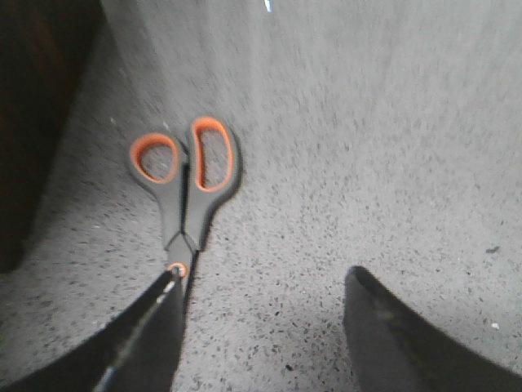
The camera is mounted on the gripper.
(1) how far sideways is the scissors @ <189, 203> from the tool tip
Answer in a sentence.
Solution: I'd say 4.6 cm to the left.
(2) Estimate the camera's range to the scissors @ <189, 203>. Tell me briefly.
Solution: 25.4 cm from the camera.
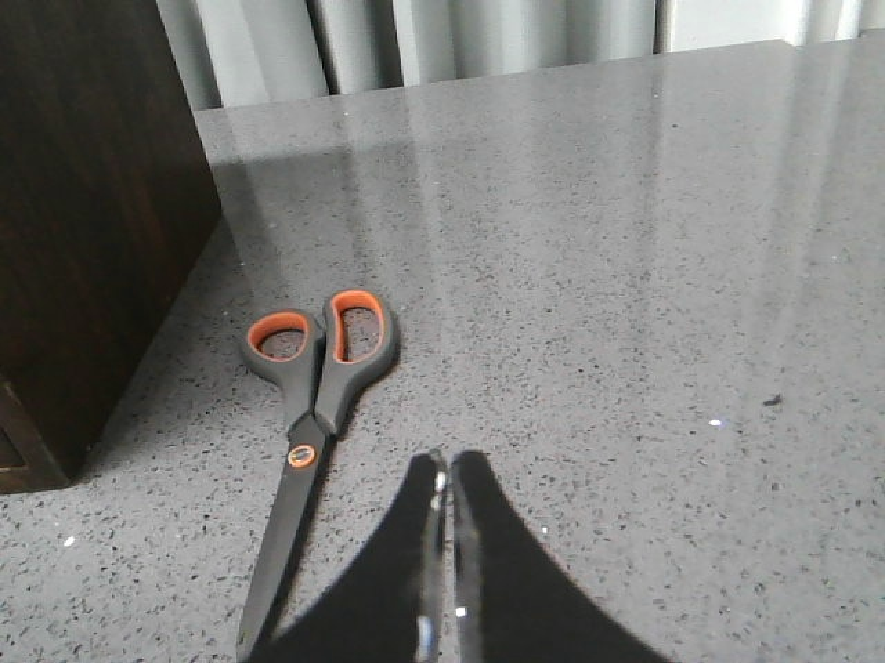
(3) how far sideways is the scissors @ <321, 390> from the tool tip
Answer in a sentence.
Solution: I'd say 5.4 cm to the left.
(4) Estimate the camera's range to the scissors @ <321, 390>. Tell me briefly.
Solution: 29.7 cm from the camera.
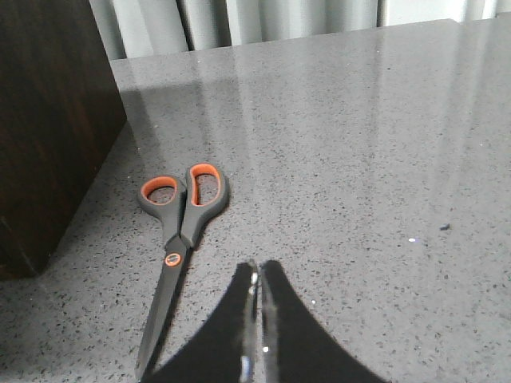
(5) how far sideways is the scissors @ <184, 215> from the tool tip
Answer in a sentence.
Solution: I'd say 5.6 cm to the left.
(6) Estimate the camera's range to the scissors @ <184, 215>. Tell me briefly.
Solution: 30.4 cm from the camera.
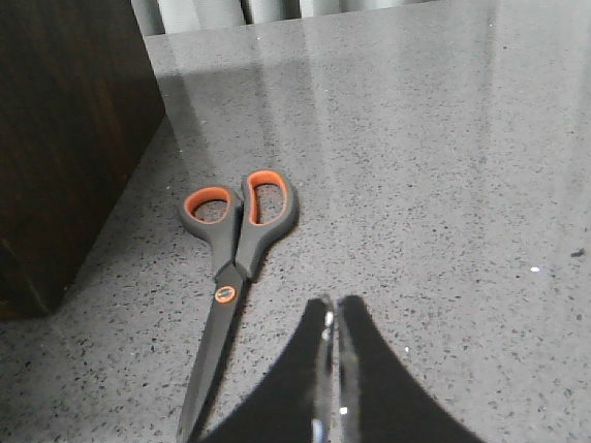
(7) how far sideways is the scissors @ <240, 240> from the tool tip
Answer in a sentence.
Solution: I'd say 5.4 cm to the left.
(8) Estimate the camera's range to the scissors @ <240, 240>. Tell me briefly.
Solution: 29.9 cm from the camera.
